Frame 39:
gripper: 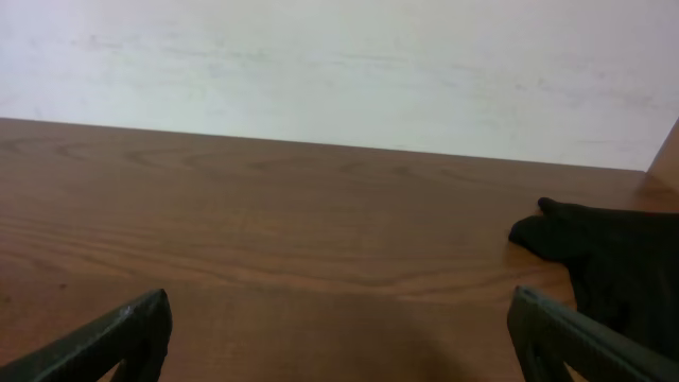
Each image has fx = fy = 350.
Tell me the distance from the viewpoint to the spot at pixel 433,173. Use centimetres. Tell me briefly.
That's 55.2 centimetres.
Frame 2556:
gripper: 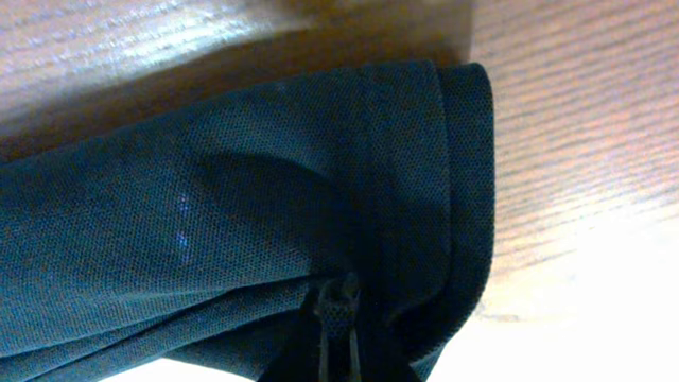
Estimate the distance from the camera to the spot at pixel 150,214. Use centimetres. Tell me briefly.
That's 9.7 centimetres.
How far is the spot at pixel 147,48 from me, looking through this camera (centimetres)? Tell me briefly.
9.3 centimetres from the camera.
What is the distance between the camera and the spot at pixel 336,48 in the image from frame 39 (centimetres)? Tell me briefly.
The depth is 52.5 centimetres.
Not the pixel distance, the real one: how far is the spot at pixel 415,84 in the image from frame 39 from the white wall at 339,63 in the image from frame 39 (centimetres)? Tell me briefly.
Around 12.7 centimetres, point to point.
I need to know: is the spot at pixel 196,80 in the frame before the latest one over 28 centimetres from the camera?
Yep
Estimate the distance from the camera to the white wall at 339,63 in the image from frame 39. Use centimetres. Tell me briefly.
53.8 centimetres from the camera.
